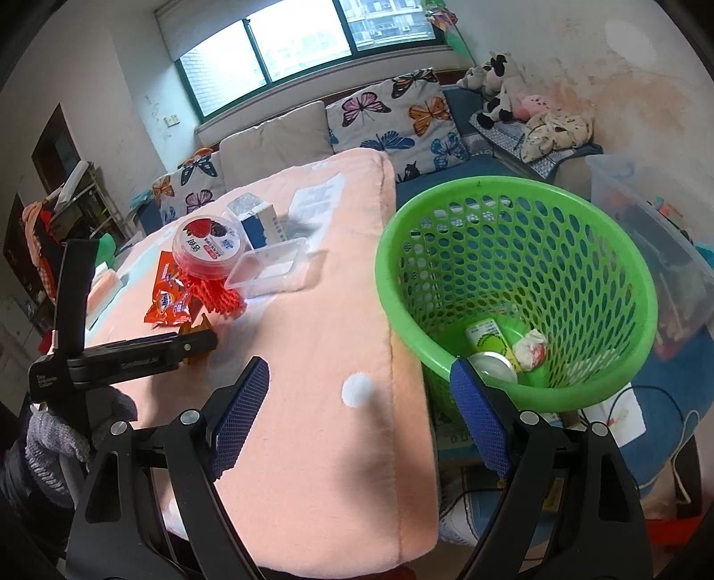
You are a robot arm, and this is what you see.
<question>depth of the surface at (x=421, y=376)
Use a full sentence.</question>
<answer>The depth of the surface at (x=421, y=376) is 0.169 meters.</answer>
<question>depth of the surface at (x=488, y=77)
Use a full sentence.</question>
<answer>The depth of the surface at (x=488, y=77) is 0.865 meters.</answer>
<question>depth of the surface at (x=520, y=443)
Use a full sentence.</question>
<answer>The depth of the surface at (x=520, y=443) is 0.063 meters.</answer>
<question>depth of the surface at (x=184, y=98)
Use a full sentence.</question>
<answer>The depth of the surface at (x=184, y=98) is 1.509 meters.</answer>
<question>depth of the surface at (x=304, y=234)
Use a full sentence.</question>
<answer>The depth of the surface at (x=304, y=234) is 0.342 meters.</answer>
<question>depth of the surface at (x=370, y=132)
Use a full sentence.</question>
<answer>The depth of the surface at (x=370, y=132) is 1.056 meters.</answer>
